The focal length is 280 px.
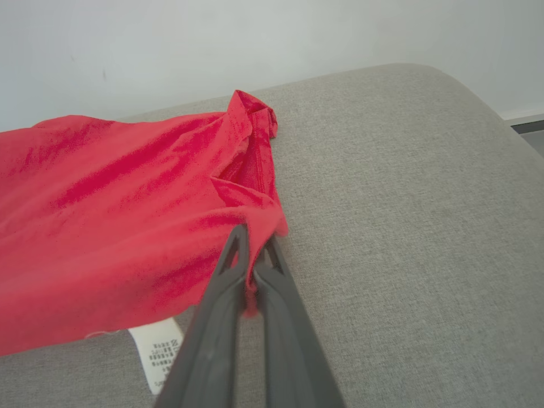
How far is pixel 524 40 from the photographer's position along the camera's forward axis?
1.739 feet

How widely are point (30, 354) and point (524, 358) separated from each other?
33.3cm

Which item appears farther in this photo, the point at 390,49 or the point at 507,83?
the point at 507,83

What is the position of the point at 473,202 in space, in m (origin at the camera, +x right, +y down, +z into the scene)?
(0.167, -0.001, 0.233)

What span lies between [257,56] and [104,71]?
0.844 ft

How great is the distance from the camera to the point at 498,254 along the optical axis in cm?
20.4

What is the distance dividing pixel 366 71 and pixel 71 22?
433 millimetres

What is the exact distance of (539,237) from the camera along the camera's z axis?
211mm

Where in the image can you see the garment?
[68, 226]

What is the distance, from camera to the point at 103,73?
0.463m

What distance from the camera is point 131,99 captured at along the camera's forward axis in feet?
1.652

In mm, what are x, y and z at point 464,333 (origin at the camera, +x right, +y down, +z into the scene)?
(124, 83, 173)

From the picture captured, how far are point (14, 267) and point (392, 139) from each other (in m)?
0.341

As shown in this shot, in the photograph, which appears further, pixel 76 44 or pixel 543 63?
pixel 543 63

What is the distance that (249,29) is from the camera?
0.454 m

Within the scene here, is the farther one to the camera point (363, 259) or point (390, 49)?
point (390, 49)

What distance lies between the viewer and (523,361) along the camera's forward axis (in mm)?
162

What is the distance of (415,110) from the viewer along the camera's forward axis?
0.316 m
